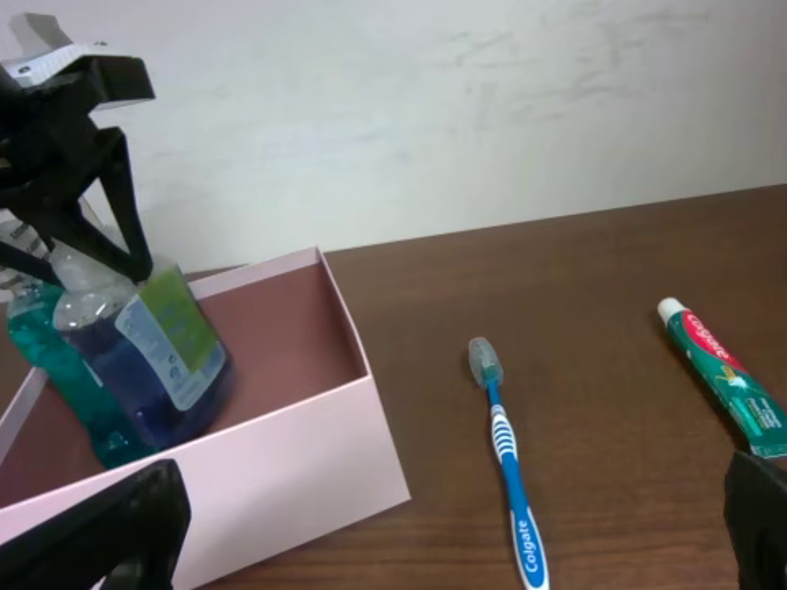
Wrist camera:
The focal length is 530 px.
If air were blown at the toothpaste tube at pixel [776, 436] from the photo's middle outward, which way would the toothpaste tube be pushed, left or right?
right
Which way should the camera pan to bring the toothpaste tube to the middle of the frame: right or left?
right
